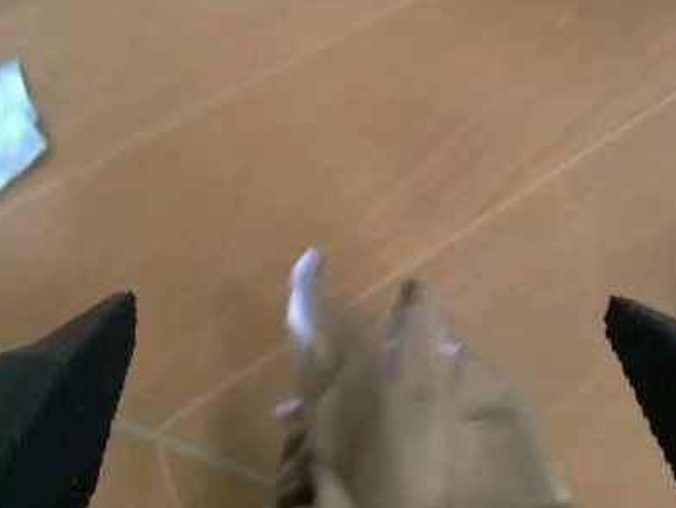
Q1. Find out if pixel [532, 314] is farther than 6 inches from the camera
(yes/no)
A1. yes

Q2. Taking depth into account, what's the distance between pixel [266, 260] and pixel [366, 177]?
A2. 2.7 inches

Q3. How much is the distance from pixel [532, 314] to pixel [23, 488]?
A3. 9.9 inches

